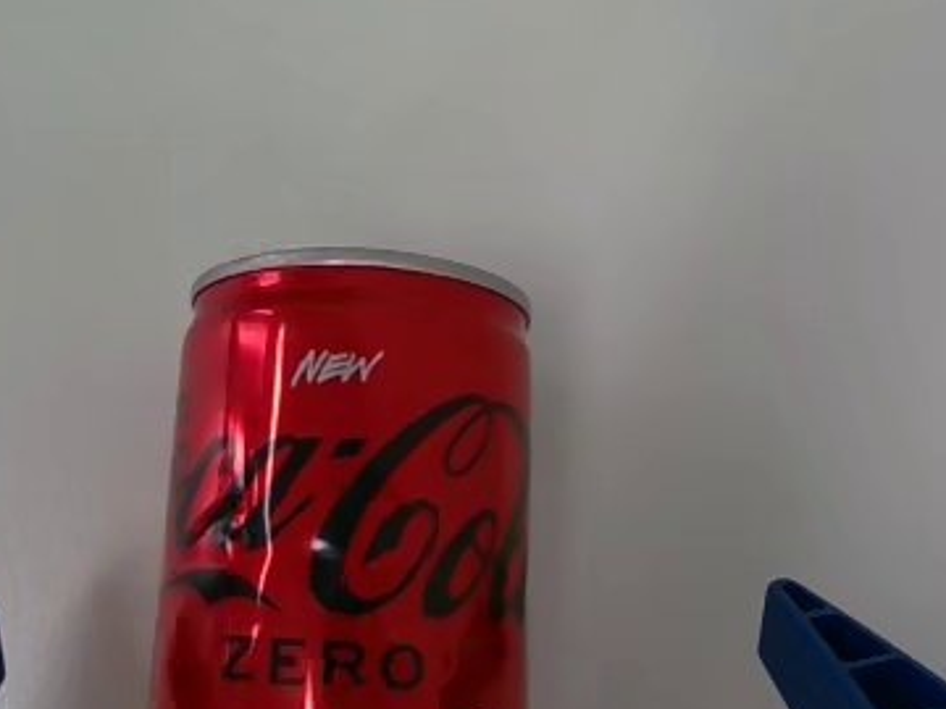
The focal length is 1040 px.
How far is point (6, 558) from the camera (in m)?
0.167
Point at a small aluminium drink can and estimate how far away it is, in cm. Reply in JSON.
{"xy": [340, 707], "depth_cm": 12.1}
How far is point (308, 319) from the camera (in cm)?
13.3
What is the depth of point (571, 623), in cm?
17.4
